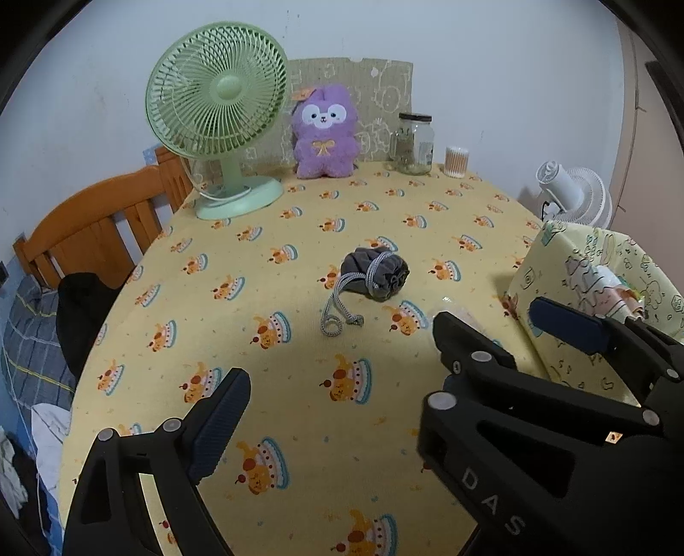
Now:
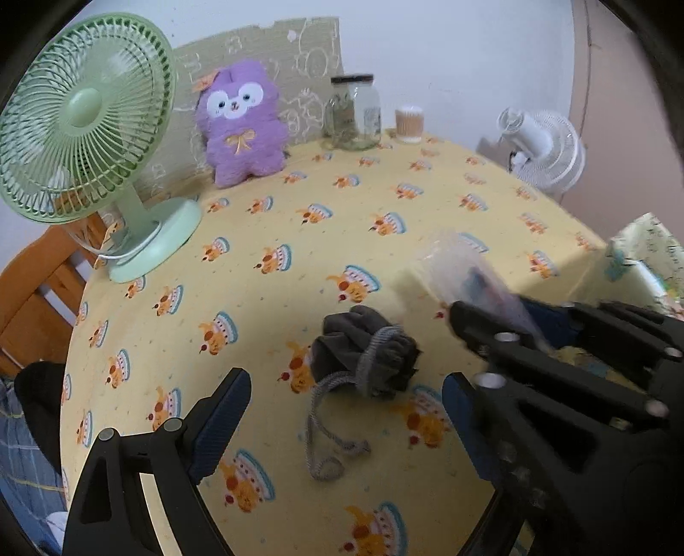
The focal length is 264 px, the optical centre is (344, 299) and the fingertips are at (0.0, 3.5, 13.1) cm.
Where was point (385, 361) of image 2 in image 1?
[385, 264]
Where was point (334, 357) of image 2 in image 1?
[357, 263]
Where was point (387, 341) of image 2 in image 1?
[389, 256]
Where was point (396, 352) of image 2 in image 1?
[393, 261]
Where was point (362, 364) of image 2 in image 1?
[371, 267]
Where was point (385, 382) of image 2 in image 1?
[383, 275]
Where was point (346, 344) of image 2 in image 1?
[365, 257]
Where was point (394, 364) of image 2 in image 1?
[391, 267]
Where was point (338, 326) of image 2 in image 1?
[363, 250]
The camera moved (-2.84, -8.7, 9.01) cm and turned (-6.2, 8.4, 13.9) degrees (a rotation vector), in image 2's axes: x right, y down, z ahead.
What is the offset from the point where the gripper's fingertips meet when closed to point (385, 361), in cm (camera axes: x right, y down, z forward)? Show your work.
Same point in image 1: (385, 264)
Lens distortion: small
Without the rotation = (385, 264) rotated by (6.2, -8.4, -13.9) degrees = (334, 231)
Parallax in y = 231 - 361 = -130 px
Pixels from centre = 231 - 299 = -68 px
Depth = (focal length * move down - pixels from centre * move ahead) / parallax = (264 * (-8.7) - (-68) * 9.01) / (-130) = (-2296.8 - (-612.68)) / (-130) = -1684.12 / (-130) = 13.0 cm
Right of the camera = (x - centre x) * depth / focal length = (385 - 344) * 13.0 / 264 = 2.0 cm
Down from the camera = (y - centre y) * depth / focal length = (361 - 299) * 13.0 / 264 = 3.1 cm
From the fingertips = (right, down, depth) - fingertips = (2.0, 3.1, 13.0) - (0.0, 3.5, 13.1) = (2.0, -0.4, -0.1) cm
Would closing now pinch that exact spot? maybe
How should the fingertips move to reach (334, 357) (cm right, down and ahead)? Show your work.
Same point in image 1: (357, 263)
Lens distortion: small
Without the rotation = (357, 263) rotated by (6.2, -8.4, -13.9) degrees = (306, 236)
Parallax in y = 236 - 357 = -121 px
Pixels from centre = 236 - 299 = -63 px
Depth = (focal length * move down - pixels from centre * move ahead) / parallax = (264 * (-8.7) - (-63) * 9.01) / (-121) = (-2296.8 - (-567.63)) / (-121) = -1729.17 / (-121) = 14.3 cm
Right of the camera = (x - centre x) * depth / focal length = (334 - 344) * 14.3 / 264 = -0.5 cm
Down from the camera = (y - centre y) * depth / focal length = (357 - 299) * 14.3 / 264 = 3.1 cm
From the fingertips = (right, down, depth) - fingertips = (-0.5, 3.1, 14.3) - (0.0, 3.5, 13.1) = (-0.5, -0.4, 1.2) cm
Would closing now pinch that exact spot? maybe
